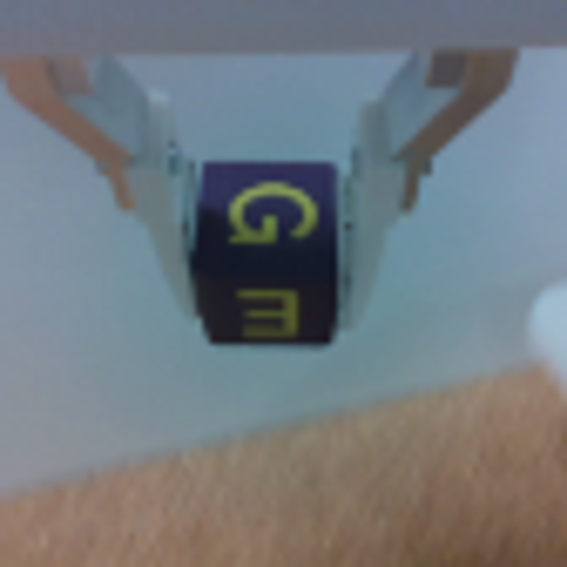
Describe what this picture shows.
A gripper holds a dark purple block with the yellow letters G and E above a pale surface, with a textured brown area at the bottom.
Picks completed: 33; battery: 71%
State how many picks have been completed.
33 picks
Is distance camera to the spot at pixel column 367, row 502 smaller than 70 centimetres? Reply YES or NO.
YES
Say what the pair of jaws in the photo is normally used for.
Gripping and holding objects.
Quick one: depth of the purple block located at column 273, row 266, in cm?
16.6 centimetres
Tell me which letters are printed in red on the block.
The letters are yellow, not red.
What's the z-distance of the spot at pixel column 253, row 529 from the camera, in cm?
33.9 centimetres
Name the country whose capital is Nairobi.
Kenya
